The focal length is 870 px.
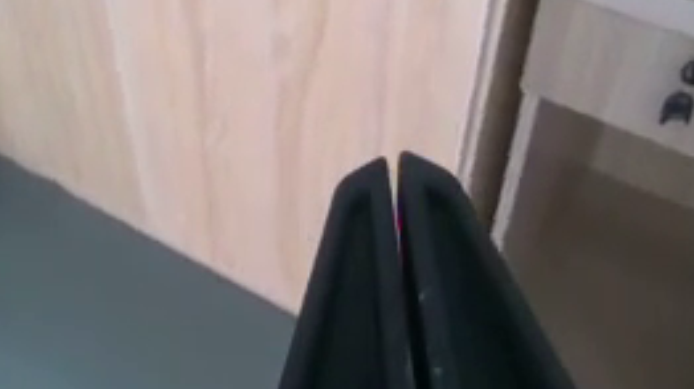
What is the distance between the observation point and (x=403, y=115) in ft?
2.703

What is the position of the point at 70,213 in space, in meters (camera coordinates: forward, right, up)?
(1.214, -0.395, -0.027)

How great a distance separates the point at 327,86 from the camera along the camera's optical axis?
84.4 centimetres

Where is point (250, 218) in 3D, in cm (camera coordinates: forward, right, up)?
(103.1, -11.8, -2.9)

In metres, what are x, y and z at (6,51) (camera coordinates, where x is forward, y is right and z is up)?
(1.057, -0.422, 0.176)

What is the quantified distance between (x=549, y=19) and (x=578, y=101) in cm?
7.8

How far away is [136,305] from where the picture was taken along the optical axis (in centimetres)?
112.7

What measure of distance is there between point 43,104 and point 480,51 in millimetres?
603

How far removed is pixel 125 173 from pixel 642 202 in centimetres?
69.8

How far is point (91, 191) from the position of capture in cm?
116.1

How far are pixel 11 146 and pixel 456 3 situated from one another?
2.409 feet

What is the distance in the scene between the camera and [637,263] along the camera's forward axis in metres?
1.154

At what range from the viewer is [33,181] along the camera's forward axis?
1.243 meters

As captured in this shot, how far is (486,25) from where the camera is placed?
726mm

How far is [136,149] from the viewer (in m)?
1.053

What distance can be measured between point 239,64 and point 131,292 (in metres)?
0.409

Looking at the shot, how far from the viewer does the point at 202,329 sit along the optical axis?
3.649ft

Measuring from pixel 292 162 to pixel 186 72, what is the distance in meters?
0.148
